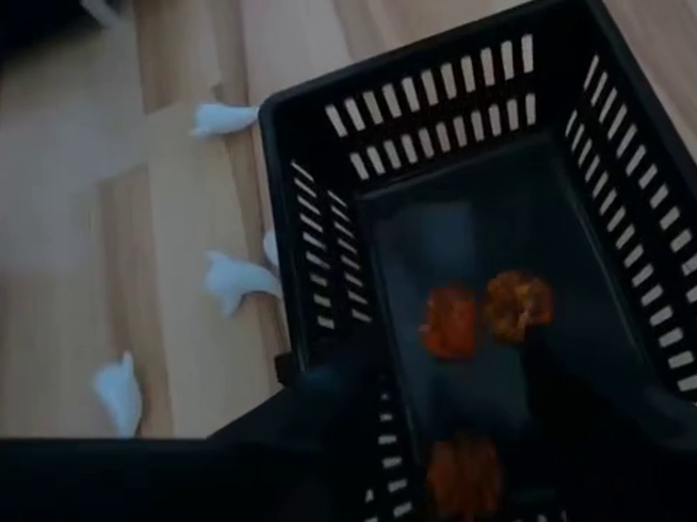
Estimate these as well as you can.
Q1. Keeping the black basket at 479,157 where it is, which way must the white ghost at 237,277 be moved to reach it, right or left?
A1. right

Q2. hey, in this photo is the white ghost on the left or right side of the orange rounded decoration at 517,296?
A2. left

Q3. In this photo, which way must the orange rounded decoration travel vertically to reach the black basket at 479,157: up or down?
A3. up

